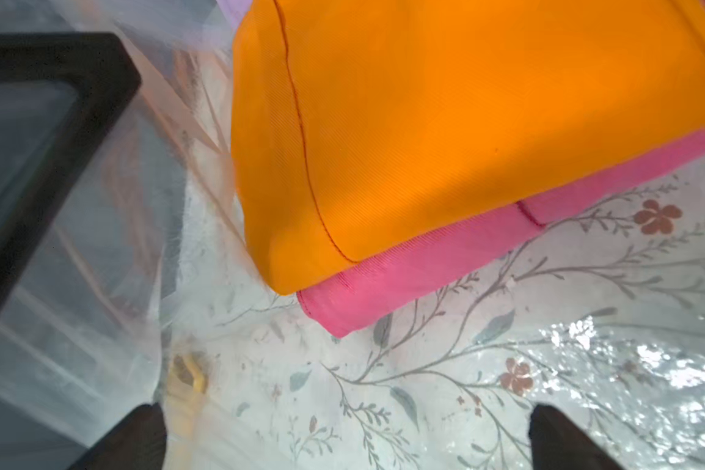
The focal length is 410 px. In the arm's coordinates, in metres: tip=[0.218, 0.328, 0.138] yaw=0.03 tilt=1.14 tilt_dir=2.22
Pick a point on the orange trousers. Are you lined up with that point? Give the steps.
Orange trousers: at (448, 89)
Spot straight below the gripper: (593, 404)
Offset right in the picture ≈ 0.003 m
Offset up in the picture ≈ 0.105 m
Picture right, in the arm's axes = (cos(yaw), sin(yaw)) = (cos(0.03), sin(0.03)) = (1.000, 0.030)
Picture up, in the arm's axes = (-sin(yaw), cos(yaw)) = (-0.030, 1.000)
Move = offset right * picture right + offset up * picture up = 0.003 * (1.000, 0.030) + 0.105 * (-0.030, 1.000) = (0.000, 0.105) m
Target = tip + move = (0.218, 0.328) + (0.000, 0.105) = (0.218, 0.433) m
Length of the move = sqrt(0.000^2 + 0.105^2) = 0.105 m
Lined up (within 0.02 m)? 0.105 >= 0.02, so no
